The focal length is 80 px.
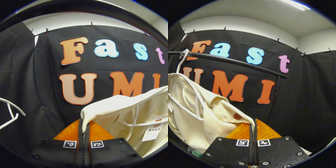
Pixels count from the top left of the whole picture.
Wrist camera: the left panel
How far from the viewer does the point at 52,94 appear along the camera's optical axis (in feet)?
2.51

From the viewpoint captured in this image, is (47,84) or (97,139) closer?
(97,139)

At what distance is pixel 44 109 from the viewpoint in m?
0.70

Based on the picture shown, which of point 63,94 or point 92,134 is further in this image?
point 63,94

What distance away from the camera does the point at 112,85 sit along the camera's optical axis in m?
0.67

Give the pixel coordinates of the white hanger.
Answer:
(161, 121)

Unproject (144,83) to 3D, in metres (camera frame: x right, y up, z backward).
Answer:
(0.640, 0.010, -0.629)

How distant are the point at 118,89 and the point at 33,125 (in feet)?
3.01

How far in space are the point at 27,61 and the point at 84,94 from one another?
691 mm

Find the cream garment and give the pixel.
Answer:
(146, 110)

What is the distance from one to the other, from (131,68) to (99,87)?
0.39 metres

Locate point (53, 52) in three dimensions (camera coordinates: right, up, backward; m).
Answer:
(-0.324, 0.378, -0.699)

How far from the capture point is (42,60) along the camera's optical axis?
28.70 inches

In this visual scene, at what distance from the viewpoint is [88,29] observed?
69.1 centimetres

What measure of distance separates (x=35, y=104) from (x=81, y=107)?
0.47 meters

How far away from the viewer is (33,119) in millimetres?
554

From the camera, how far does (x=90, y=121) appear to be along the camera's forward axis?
118 millimetres

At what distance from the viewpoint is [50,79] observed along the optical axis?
76.3 cm
